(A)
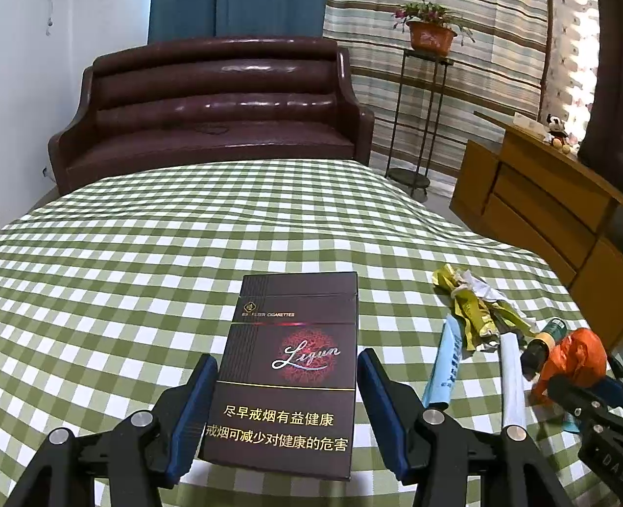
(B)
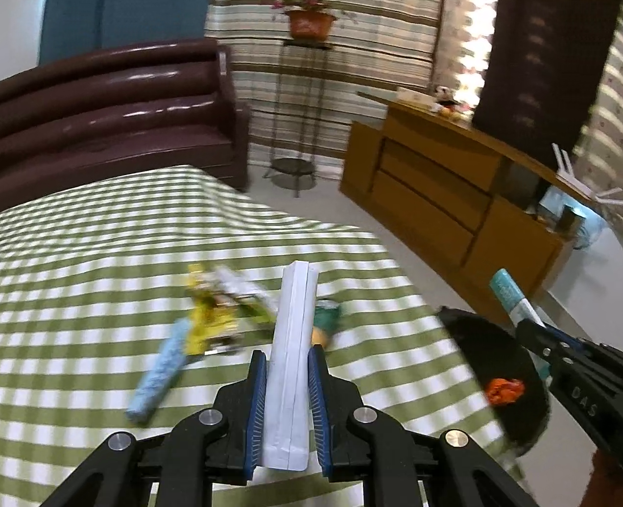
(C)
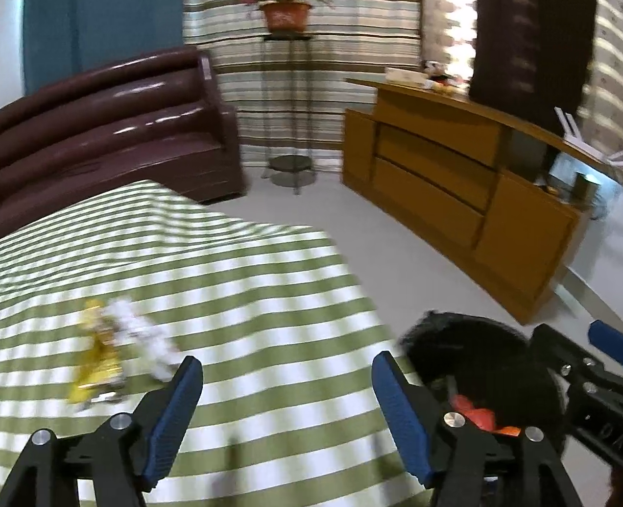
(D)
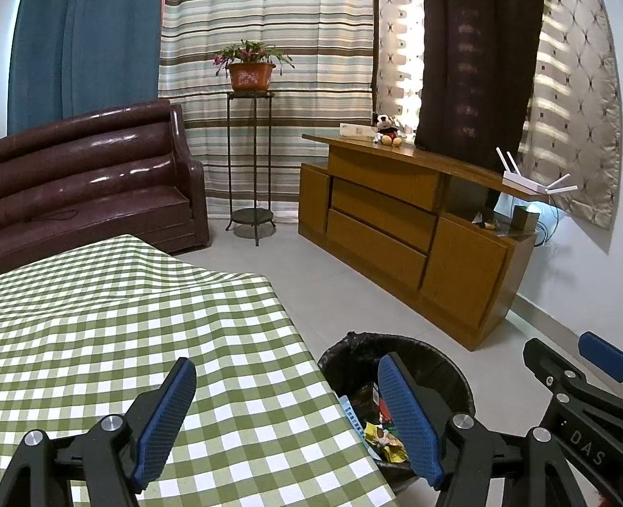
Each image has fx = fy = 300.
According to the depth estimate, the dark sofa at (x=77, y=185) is 145.4 centimetres from the camera.
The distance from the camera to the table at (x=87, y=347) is 24.8 centimetres.
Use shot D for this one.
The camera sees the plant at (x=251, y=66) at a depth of 141.6 centimetres.
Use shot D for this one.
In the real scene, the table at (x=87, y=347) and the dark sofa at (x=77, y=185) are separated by 181.4 centimetres, point to point.
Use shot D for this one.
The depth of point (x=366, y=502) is 15.0 centimetres.
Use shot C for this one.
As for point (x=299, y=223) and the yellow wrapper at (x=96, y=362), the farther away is point (x=299, y=223).
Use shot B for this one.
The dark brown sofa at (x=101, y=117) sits 136.9 centimetres from the camera.
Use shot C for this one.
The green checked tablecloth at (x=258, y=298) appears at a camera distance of 21.3 centimetres.
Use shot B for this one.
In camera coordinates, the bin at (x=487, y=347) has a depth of 38.1 centimetres.
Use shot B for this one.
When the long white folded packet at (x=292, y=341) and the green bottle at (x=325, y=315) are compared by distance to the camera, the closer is the long white folded packet.
